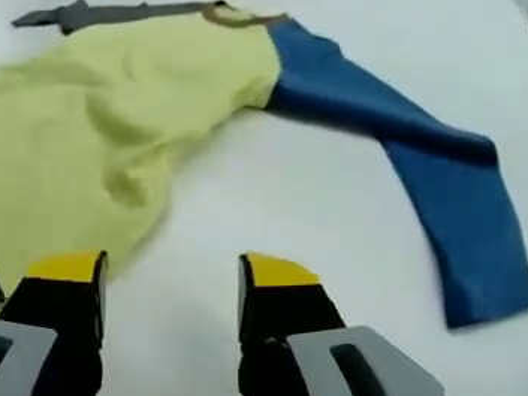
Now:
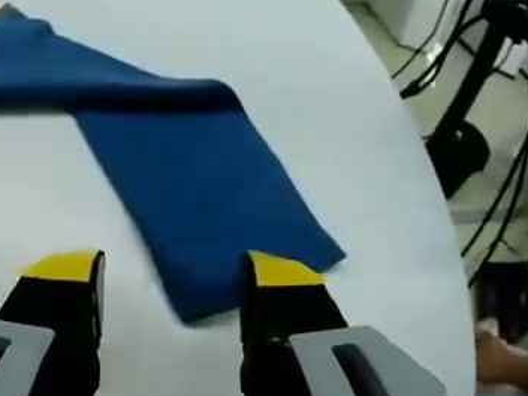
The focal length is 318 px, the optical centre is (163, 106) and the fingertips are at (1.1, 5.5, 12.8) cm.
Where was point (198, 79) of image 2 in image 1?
[473, 133]
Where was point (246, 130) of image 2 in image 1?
[500, 187]
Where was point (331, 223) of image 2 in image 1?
out of view
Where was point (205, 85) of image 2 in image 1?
[480, 141]
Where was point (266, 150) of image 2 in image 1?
[510, 206]
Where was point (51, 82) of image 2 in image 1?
[361, 106]
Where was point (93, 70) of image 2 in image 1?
[392, 103]
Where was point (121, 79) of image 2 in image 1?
[417, 118]
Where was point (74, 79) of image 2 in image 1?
[379, 108]
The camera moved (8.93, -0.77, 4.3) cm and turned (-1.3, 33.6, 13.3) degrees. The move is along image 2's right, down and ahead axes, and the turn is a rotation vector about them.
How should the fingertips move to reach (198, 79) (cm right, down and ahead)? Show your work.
Match in image 1: (473, 133)
Lens distortion: too large to triangulate
Estimated depth ≈ 21.8 cm
Right of the camera = (x − centre x) × depth ÷ focal length = (198 − 163) × 21.8 ÷ 318 = 2.4 cm
Down from the camera = (y − centre y) × depth ÷ focal length = (79 − 106) × 21.8 ÷ 318 = -1.9 cm
From the fingertips = (right, down, depth) − fingertips = (2.4, -1.9, 21.8) − (1.1, 5.5, 12.8) = (1.3, -7.4, 9.0) cm
If I closed now, would that point be between the fingertips? no
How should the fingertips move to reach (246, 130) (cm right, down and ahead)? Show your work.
Match in image 1: (500, 187)
Lens distortion: too large to triangulate
Estimated depth ≈ 20.2 cm
Right of the camera = (x − centre x) × depth ÷ focal length = (246 − 163) × 20.2 ÷ 318 = 5.3 cm
Down from the camera = (y − centre y) × depth ÷ focal length = (130 − 106) × 20.2 ÷ 318 = 1.5 cm
From the fingertips = (right, down, depth) − fingertips = (5.3, 1.5, 20.2) − (1.1, 5.5, 12.8) = (4.2, -4.0, 7.4) cm
If I closed now, would that point be between the fingertips? no
